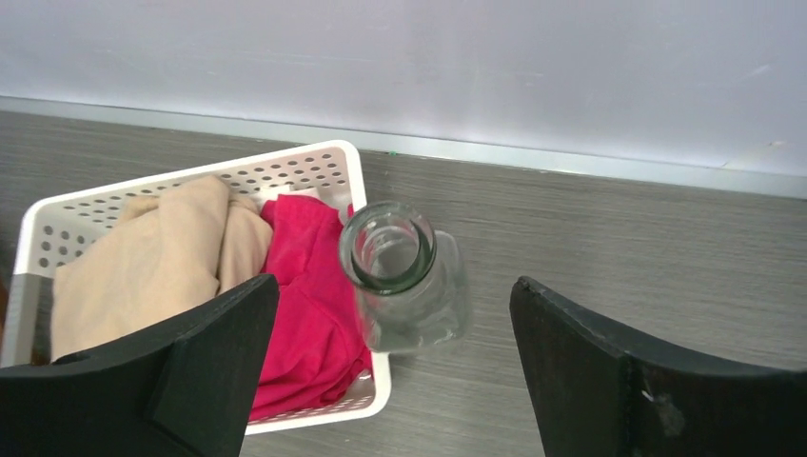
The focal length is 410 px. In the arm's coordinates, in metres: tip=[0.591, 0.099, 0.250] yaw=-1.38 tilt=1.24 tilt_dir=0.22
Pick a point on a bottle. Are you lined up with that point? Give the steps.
Bottle: pixel (399, 257)
Where the gripper would land, going straight down: (390, 283)
Offset right in the image ≈ 0.005 m
Offset up in the image ≈ 0.001 m
Image right, in the arm's axes = (cos(yaw), sin(yaw)) = (cos(-1.38), sin(-1.38)) = (0.190, -0.982)
Image up, in the arm's axes = (-sin(yaw), cos(yaw)) = (0.982, 0.190)
Move = offset right × image right + offset up × image up = 0.005 × (0.190, -0.982) + 0.001 × (0.982, 0.190) = (0.002, -0.005) m
New position = tip + move = (0.591, 0.099) + (0.002, -0.005) = (0.593, 0.094) m
Distance to move = √(0.002² + (-0.005)²) = 0.005 m
Lined up (within 0.02 m)? 0.005 < 0.02, so yes
